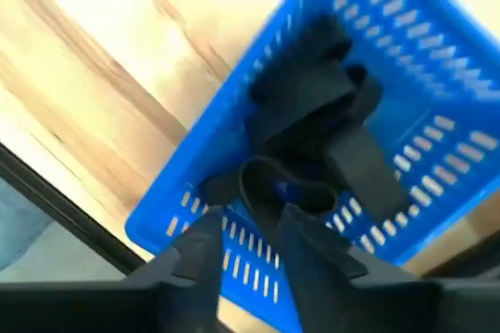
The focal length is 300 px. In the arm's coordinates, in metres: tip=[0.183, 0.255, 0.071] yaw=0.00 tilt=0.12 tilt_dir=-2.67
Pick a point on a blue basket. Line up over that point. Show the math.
Blue basket: at (443, 120)
Going straight down, the gripper lands at: (257, 164)
Gap right in the image: about 0.094 m
Gap up in the image: about 0.021 m
Image right, in the arm's axes = (cos(yaw), sin(yaw)) = (cos(0.00), sin(0.00)) = (1.000, 0.000)
Image up, in the arm's axes = (-sin(yaw), cos(yaw)) = (0.000, 1.000)
Move = gap right * image right + gap up * image up = 0.094 * (1.000, 0.000) + 0.021 * (0.000, 1.000) = (0.094, 0.021) m
New position = tip + move = (0.183, 0.255) + (0.094, 0.021) = (0.277, 0.276) m
Distance to move = sqrt(0.094^2 + 0.021^2) = 0.096 m
Lined up before the move (within 0.02 m)? 0.096 >= 0.02, so no
